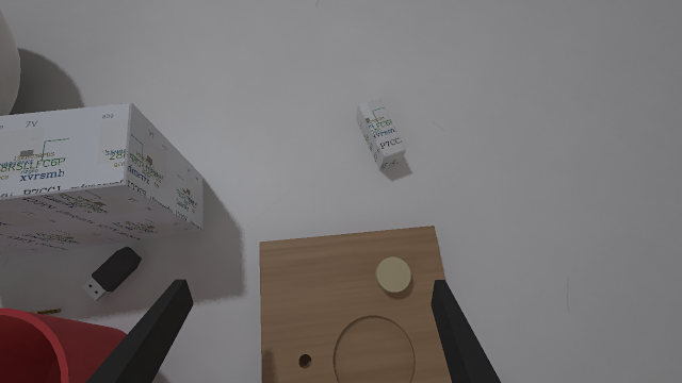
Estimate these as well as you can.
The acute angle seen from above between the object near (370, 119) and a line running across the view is 69 deg.
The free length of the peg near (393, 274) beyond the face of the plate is 0.9 centimetres.
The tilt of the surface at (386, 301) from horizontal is 0 deg.
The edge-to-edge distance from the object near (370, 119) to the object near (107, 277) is 18.7 centimetres.
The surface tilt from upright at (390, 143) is 90 deg.
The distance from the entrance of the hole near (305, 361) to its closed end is 1.1 centimetres.
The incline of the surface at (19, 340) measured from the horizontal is 81 deg.
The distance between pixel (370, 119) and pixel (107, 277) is 21.6 centimetres.
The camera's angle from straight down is 20 deg.
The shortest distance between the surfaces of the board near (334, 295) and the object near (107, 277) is 8.5 centimetres.
